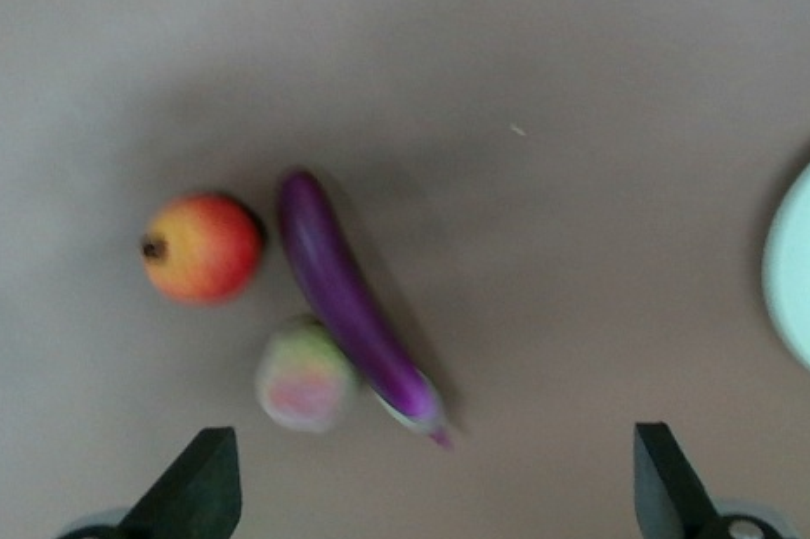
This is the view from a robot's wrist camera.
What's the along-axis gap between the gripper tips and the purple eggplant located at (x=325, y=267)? 30.9 centimetres along the approach axis.
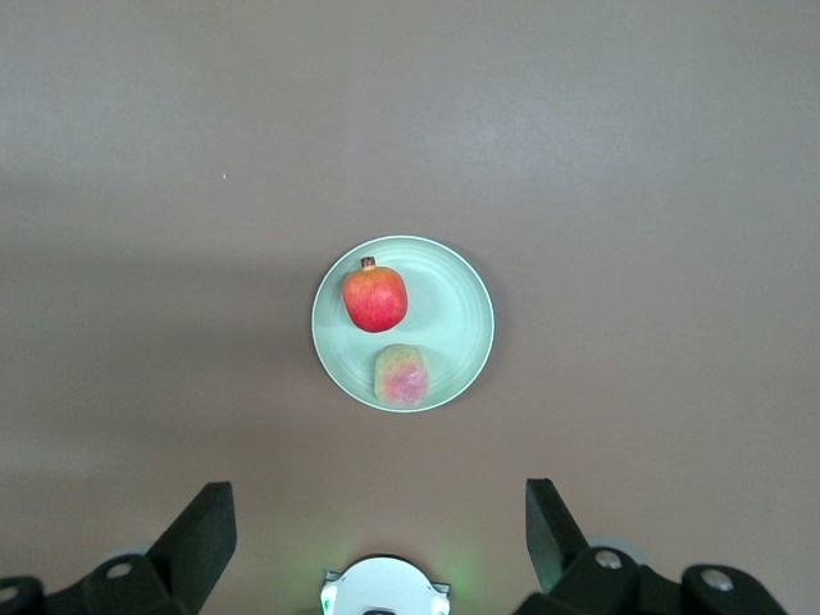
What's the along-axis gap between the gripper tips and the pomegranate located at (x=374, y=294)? 40.1 centimetres along the approach axis.
